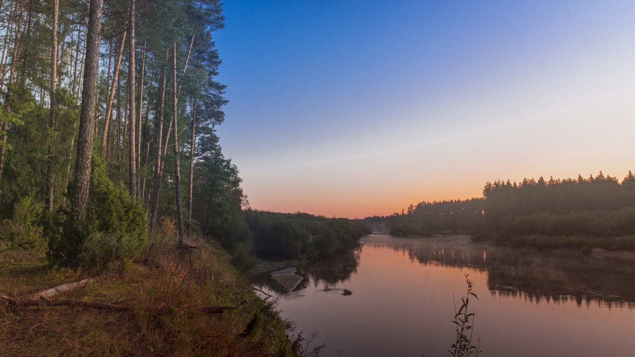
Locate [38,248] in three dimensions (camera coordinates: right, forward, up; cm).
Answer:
(-882, 1032, -222)

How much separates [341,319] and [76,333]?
12352 mm

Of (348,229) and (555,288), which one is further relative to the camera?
(348,229)

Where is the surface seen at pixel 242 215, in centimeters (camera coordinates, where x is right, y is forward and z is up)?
(-762, 3303, -376)

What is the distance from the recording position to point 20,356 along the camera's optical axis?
3.79 metres

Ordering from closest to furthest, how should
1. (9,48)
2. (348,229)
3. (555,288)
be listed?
(9,48) < (555,288) < (348,229)

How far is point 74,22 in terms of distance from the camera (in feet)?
51.6

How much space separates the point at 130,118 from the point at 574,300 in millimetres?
24262

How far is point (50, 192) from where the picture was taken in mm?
11570

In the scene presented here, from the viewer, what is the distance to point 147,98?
25.7m

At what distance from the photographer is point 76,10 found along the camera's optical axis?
11.8 metres

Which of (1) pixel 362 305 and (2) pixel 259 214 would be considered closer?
(1) pixel 362 305

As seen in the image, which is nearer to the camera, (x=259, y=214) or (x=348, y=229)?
(x=259, y=214)

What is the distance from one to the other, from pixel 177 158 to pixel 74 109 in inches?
223

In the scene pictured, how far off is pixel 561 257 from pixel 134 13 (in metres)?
44.5

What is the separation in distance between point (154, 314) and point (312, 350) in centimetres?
761

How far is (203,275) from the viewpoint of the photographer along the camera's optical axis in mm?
10336

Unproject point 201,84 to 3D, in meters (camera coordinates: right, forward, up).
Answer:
(-7.56, 21.23, 6.14)

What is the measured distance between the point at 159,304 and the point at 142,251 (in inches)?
183

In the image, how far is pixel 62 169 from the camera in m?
11.8

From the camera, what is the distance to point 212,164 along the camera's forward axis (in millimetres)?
27172

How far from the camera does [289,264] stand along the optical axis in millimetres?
31016

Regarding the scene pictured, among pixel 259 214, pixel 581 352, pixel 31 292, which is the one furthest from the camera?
pixel 259 214
